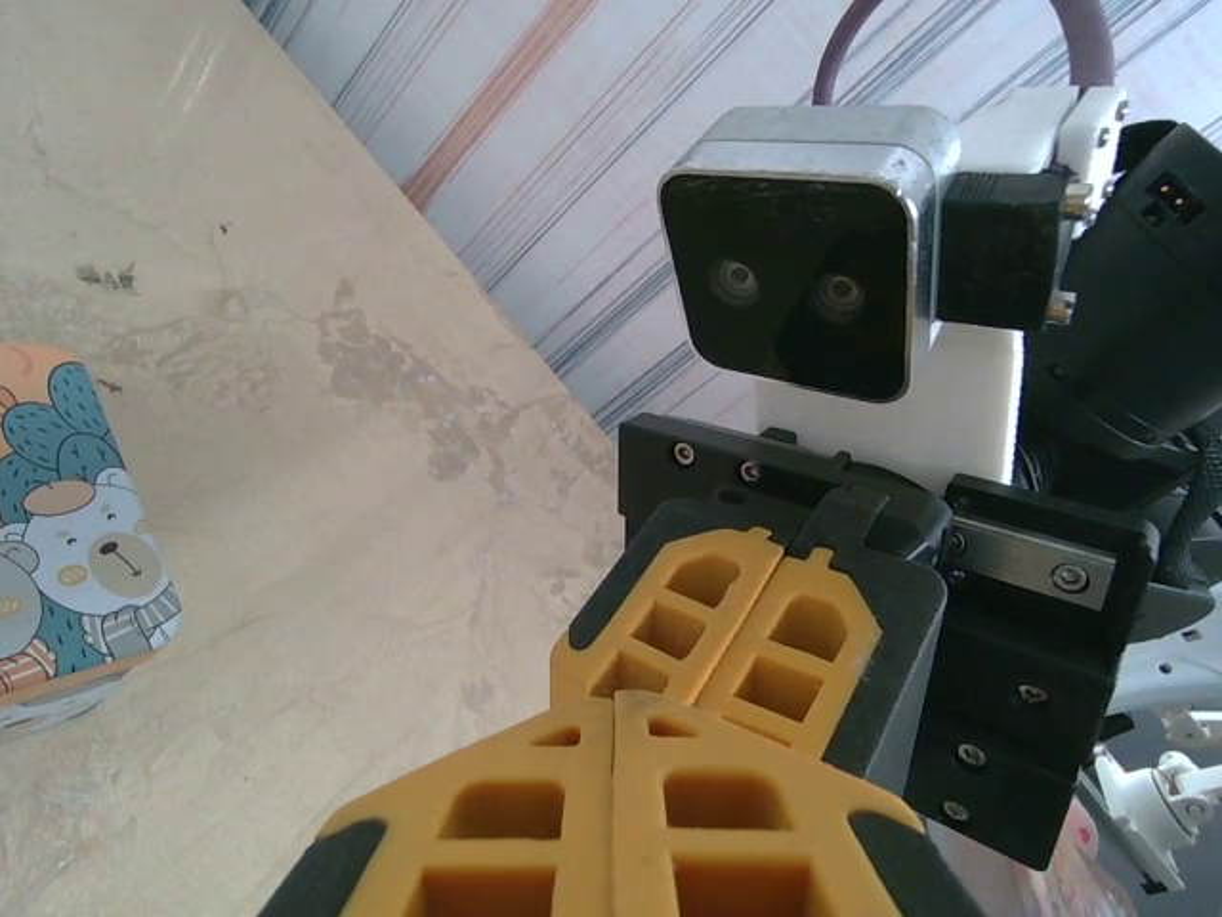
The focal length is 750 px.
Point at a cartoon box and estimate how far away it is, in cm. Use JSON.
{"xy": [90, 602], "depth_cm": 24.6}
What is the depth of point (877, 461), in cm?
15.5
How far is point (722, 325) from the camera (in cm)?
13.7
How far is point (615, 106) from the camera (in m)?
0.658
